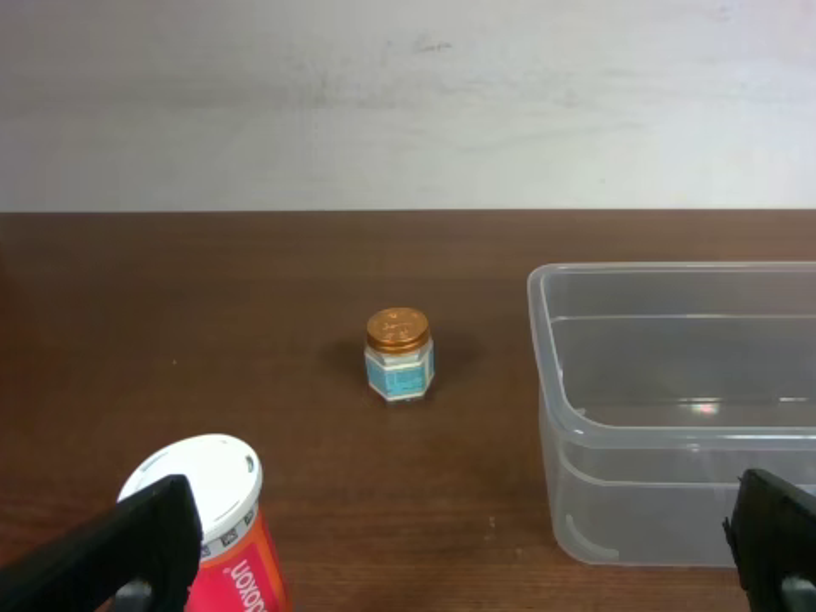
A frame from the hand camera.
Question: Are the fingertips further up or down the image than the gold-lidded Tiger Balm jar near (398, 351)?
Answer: The fingertips are further down in the image.

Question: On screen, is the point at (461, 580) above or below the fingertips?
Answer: The point at (461, 580) appears below the fingertips in the photo.

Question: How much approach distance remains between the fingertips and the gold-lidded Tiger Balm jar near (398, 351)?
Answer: About 22.2 centimeters, forward only.

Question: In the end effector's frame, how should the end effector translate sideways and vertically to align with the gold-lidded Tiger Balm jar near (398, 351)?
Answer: Go 4.4 centimeters left and 10.1 centimeters down.

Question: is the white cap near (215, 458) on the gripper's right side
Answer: Nope

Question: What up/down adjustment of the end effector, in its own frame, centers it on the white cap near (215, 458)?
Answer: You'd move 3.9 centimeters down.

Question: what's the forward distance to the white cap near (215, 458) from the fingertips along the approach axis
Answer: Roughly 5.5 centimeters.

